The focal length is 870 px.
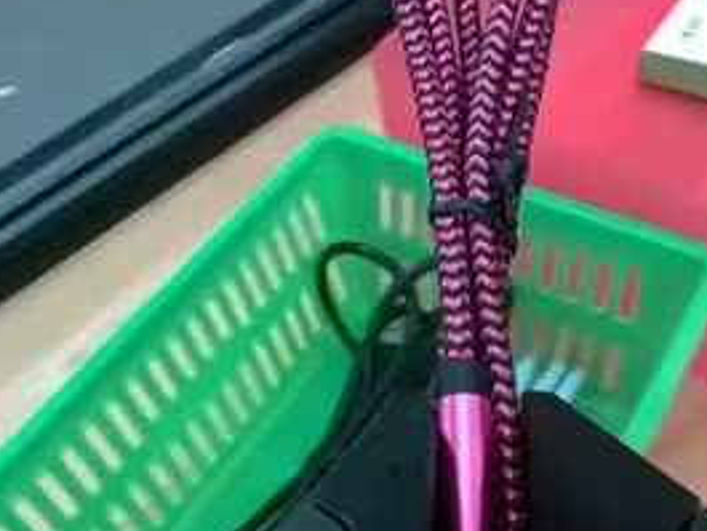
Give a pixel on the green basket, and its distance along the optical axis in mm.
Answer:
[230,396], 230 mm

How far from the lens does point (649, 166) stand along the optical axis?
297 millimetres

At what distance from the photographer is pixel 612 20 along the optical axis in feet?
1.129

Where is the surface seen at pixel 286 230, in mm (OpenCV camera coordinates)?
(-18, -9, 234)

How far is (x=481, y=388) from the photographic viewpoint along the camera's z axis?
0.322 ft

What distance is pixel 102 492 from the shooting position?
0.660 ft

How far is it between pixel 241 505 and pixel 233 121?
0.160m

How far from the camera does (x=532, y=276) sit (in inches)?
8.78

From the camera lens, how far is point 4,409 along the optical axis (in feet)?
0.849

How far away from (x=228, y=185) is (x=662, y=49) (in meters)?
0.167

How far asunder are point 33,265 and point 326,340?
111 mm

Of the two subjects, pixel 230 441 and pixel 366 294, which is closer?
pixel 230 441

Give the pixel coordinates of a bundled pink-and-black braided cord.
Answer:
(476, 12)

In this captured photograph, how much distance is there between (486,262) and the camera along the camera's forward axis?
0.345 ft

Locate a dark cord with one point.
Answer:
(361,297)

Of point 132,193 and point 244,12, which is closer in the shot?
point 132,193

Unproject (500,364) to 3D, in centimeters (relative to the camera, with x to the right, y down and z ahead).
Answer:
(1.7, 1.2, 10.0)

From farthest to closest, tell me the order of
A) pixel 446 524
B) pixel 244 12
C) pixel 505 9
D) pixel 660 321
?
pixel 244 12 > pixel 660 321 > pixel 505 9 > pixel 446 524

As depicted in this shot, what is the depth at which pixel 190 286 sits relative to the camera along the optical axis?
0.211 m
